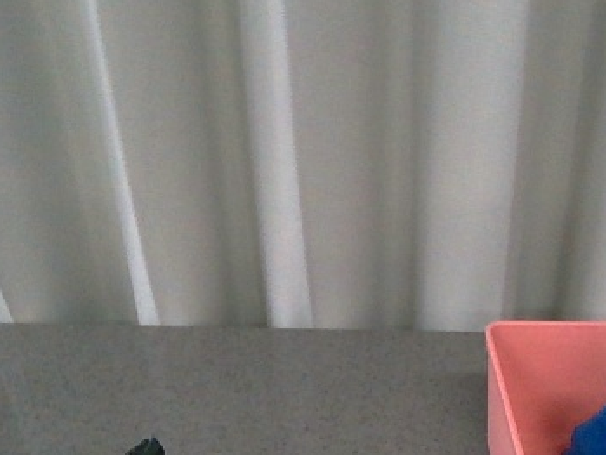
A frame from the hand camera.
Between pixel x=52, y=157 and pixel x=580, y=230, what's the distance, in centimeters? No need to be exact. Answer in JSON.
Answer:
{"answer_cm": 52}
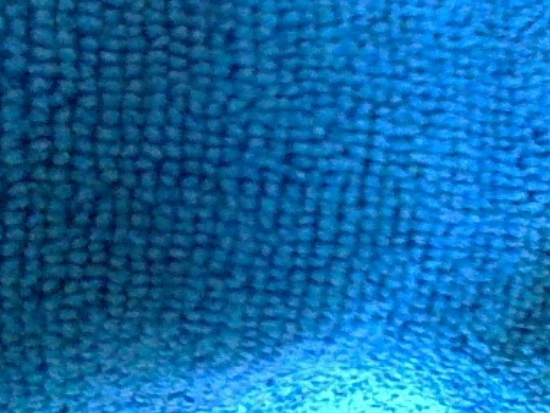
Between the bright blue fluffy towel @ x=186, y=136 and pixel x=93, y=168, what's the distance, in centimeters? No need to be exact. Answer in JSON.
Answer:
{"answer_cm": 1}
